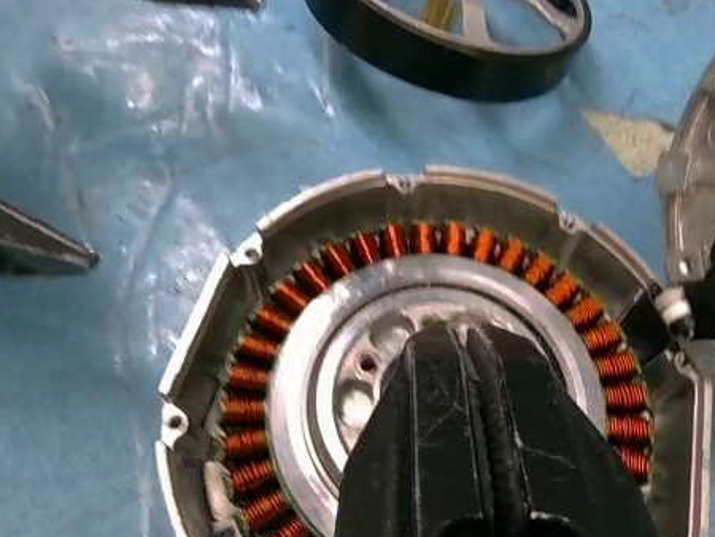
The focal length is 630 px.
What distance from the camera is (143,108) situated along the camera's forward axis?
0.182 metres

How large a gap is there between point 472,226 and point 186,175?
8.3 centimetres

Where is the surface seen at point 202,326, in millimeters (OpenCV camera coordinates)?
(-27, 10, 113)

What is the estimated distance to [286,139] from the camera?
17.7cm

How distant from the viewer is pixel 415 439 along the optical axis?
6.7cm

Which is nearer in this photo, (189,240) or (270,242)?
(270,242)

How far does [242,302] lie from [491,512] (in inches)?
2.80

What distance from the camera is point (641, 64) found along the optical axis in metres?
0.193

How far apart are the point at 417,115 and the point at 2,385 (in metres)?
0.125

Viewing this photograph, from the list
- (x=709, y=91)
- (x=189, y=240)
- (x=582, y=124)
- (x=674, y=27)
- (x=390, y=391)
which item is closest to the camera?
(x=390, y=391)

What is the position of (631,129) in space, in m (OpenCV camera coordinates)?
(0.080, -0.040, 0.179)

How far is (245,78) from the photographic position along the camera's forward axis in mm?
188

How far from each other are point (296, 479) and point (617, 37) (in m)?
0.172

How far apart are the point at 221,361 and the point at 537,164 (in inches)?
4.10

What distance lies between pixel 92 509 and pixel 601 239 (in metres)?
0.114

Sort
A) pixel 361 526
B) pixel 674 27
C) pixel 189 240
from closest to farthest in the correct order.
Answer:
pixel 361 526 → pixel 189 240 → pixel 674 27

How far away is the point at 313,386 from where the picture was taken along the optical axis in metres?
0.111

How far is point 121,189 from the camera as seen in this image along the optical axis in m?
0.168

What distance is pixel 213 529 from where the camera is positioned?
0.341 feet

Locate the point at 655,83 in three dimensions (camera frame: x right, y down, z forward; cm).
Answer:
(9.1, -5.7, 18.9)

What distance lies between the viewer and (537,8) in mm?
175

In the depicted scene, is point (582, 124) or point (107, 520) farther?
point (582, 124)

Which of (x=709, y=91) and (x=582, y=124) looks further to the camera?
(x=582, y=124)
